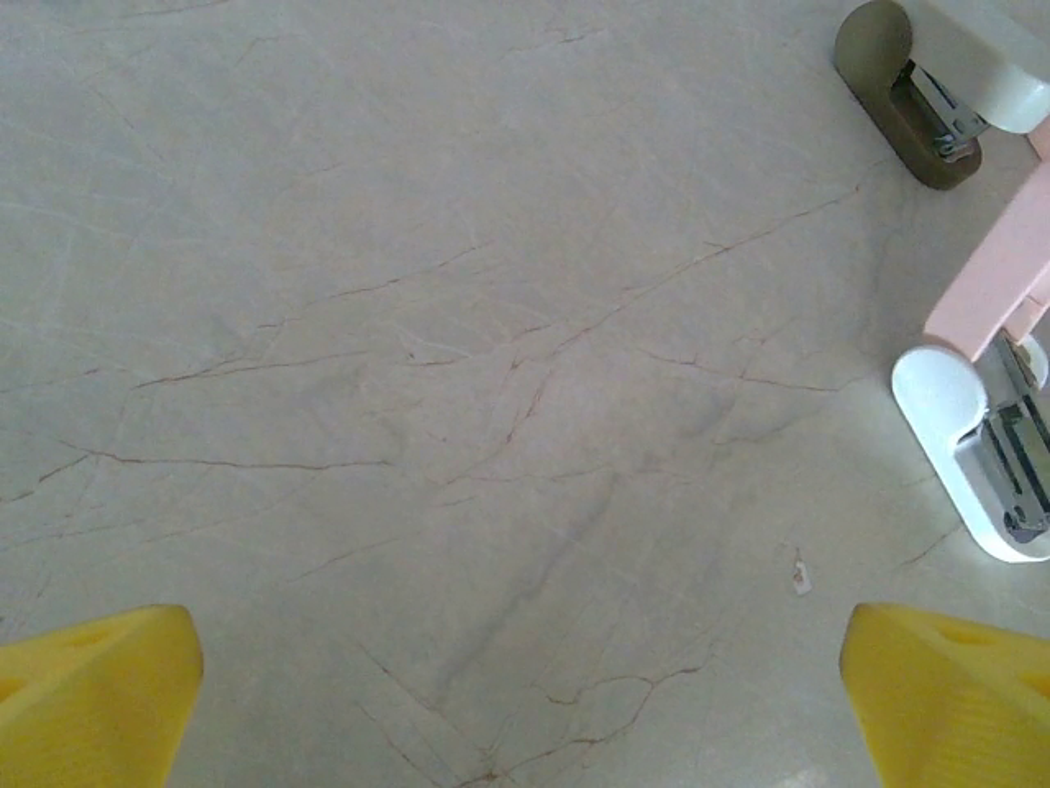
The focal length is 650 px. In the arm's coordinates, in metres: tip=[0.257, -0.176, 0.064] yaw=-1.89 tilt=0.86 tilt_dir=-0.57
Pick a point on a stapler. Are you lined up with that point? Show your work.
Stapler: pixel (998, 278)
Going straight down, the gripper lands at: (458, 641)
Offset right in the image ≈ 0.118 m
Offset up in the image ≈ 0.078 m
Image right, in the arm's axes = (cos(yaw), sin(yaw)) = (cos(-1.89), sin(-1.89)) = (-0.314, -0.949)
Image up, in the arm's axes = (-sin(yaw), cos(yaw)) = (0.949, -0.314)
Move = offset right × image right + offset up × image up = 0.118 × (-0.314, -0.949) + 0.078 × (0.949, -0.314) = (0.037, -0.136) m
Target = tip + move = (0.257, -0.176) + (0.037, -0.136) = (0.294, -0.312) m
Length of the move = √(0.037² + (-0.136)²) = 0.141 m
Lined up (within 0.02 m)? 0.141 ≥ 0.02, so no
